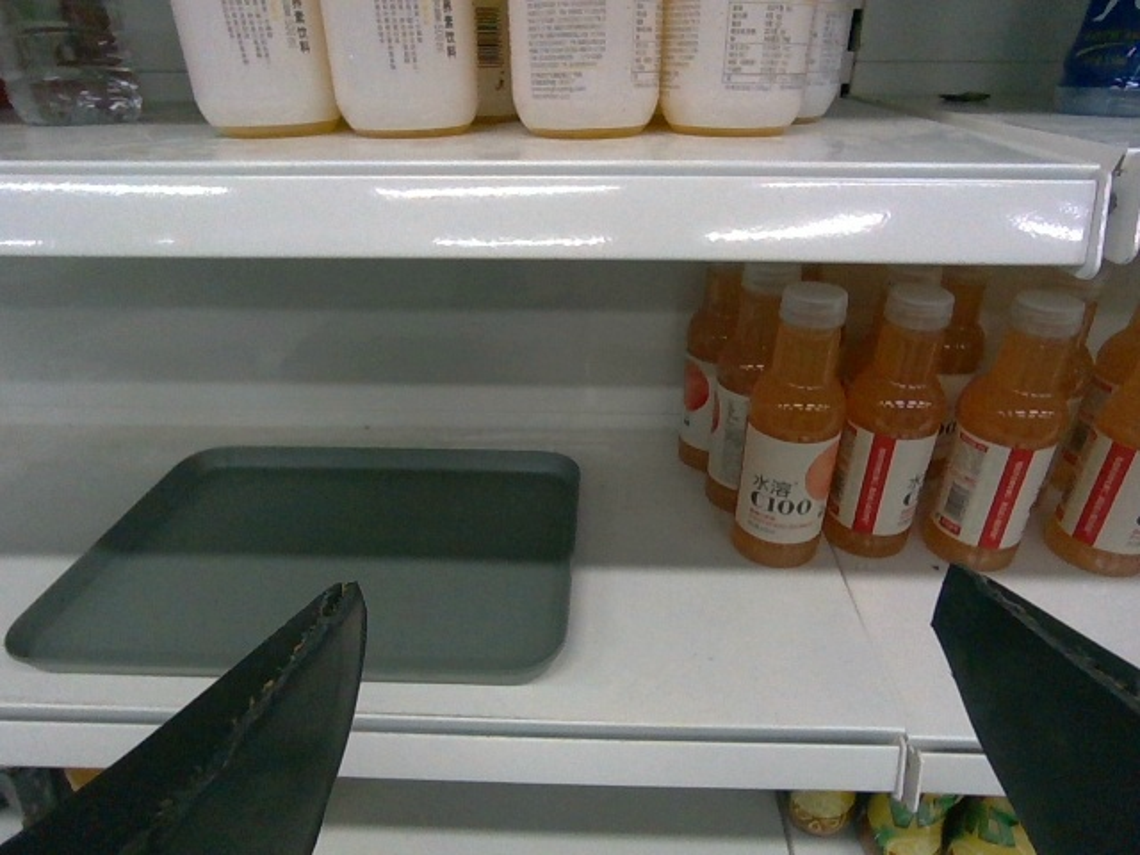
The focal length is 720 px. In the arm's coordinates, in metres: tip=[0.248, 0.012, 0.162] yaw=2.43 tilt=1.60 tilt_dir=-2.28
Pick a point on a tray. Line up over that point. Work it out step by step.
Tray: at (396, 570)
Spot straight below the gripper: below the picture
Offset right in the picture ≈ -0.143 m
Offset up in the picture ≈ 0.315 m
Picture right, in the arm's axes = (cos(yaw), sin(yaw)) = (cos(2.43), sin(2.43)) = (-0.757, 0.653)
Picture up, in the arm's axes = (-sin(yaw), cos(yaw)) = (-0.653, -0.757)
Move = offset right * picture right + offset up * picture up = -0.143 * (-0.757, 0.653) + 0.315 * (-0.653, -0.757) = (-0.097, -0.332) m
Target = tip + move = (0.248, 0.012) + (-0.097, -0.332) = (0.151, -0.320) m
Distance to move = sqrt((-0.097)^2 + (-0.332)^2) = 0.346 m
Lined up to begin with (within 0.02 m)? 0.346 >= 0.02, so no
